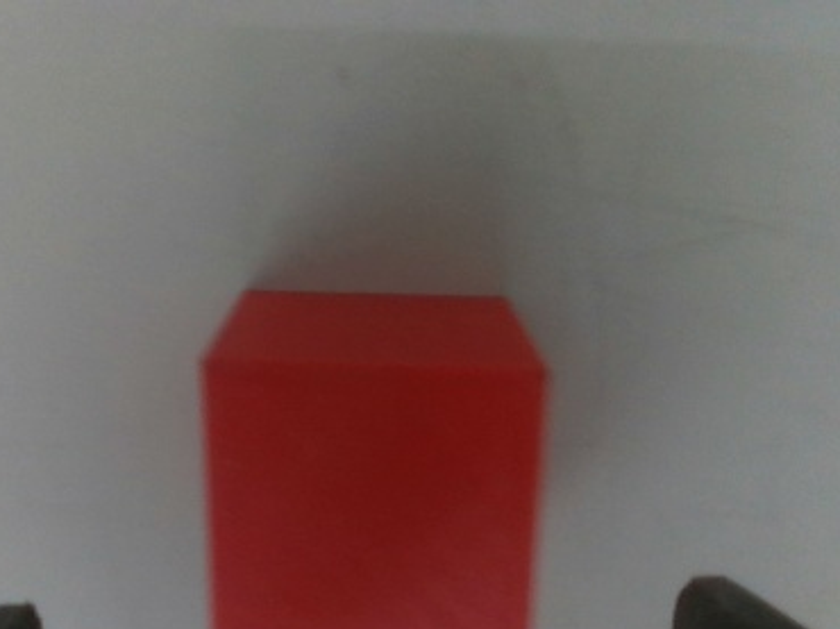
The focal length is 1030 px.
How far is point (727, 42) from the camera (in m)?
0.173
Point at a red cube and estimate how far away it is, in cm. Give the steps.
Location: (375, 482)
Edge pixels: (206, 477), (538, 488)
Span in pixels = √((538 - 206)² + (488 - 477)²) = 332 px
Actual span ≈ 4.6 cm
Depth = focal length × actual span / span in pixels = 1030 × 4.6 / 332 = 14.3 cm
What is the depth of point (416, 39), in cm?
17.5
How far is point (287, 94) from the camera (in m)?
0.177
